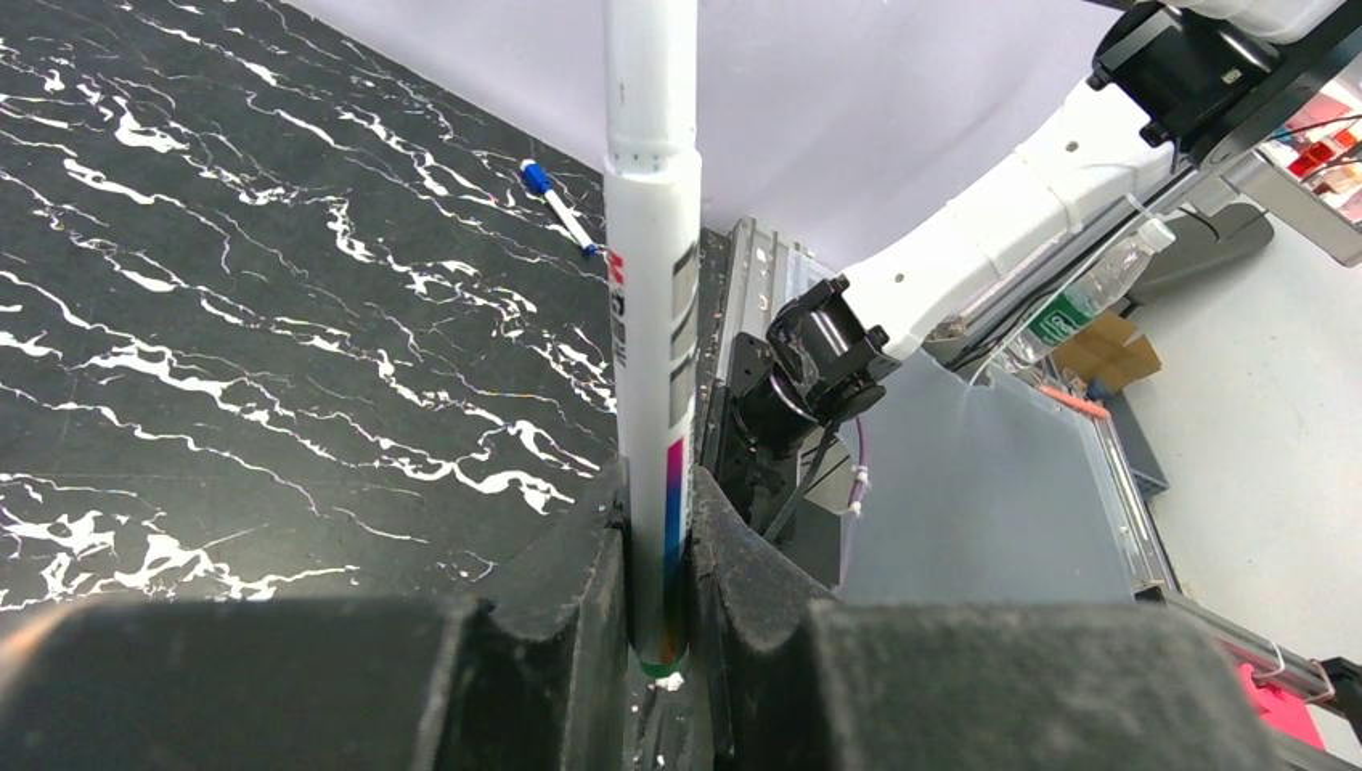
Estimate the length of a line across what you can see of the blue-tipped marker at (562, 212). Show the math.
Real size ≈ 11.0 cm
Opposite edges: (522, 161), (595, 253)
Size in pixels = √((595 − 522)² + (253 − 161)²) = 117 px
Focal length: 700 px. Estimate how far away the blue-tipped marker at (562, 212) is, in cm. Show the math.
Depth = focal length × real size / size in pixels = 700 × 11.0 / 117 = 65.8 cm
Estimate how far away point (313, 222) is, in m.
0.489
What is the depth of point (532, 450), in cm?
46.4
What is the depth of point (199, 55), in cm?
53.0
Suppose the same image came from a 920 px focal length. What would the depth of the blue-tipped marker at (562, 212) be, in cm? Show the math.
Depth = focal length × real size / size in pixels = 920 × 11.0 / 117 = 86.5 cm
